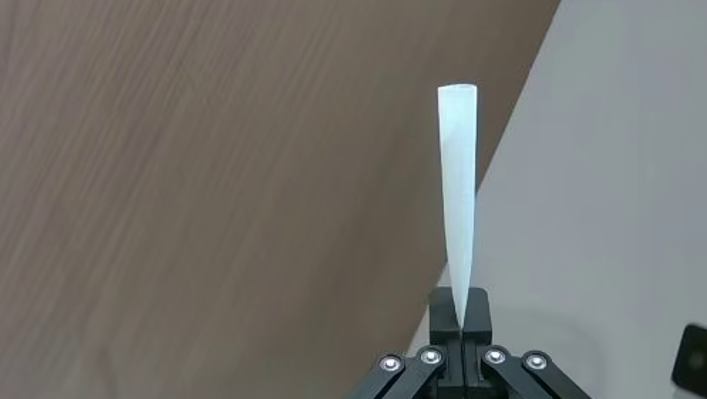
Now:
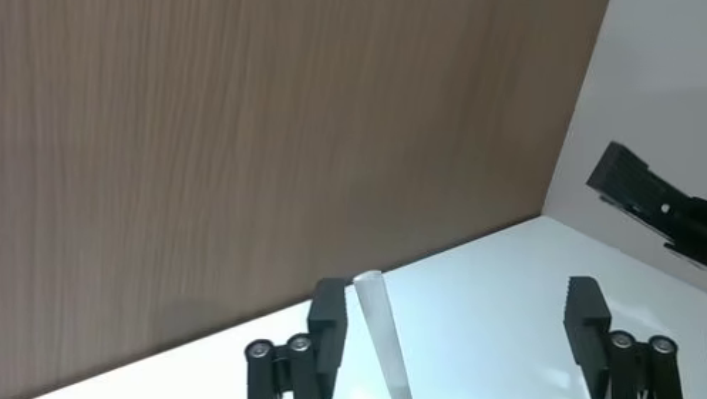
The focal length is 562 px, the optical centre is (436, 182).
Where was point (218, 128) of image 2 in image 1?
[71, 311]
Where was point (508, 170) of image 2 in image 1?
[356, 364]
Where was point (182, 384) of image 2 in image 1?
out of view
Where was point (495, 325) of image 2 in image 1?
out of view
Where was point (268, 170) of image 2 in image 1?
[111, 355]
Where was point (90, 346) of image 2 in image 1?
out of view
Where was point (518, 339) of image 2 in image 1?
out of view
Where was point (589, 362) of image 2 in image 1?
on the gripper
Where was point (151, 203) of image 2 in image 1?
out of view
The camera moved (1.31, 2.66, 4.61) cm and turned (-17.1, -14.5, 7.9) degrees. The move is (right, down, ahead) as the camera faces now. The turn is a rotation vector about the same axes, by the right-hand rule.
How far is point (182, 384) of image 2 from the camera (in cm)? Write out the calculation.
Match in image 1: out of view, so can't triangulate
Depth by eye ≈ 38.0 cm
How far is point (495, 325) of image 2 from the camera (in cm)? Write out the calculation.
Match in image 1: out of view, so can't triangulate
Depth by eye ≈ 55.0 cm
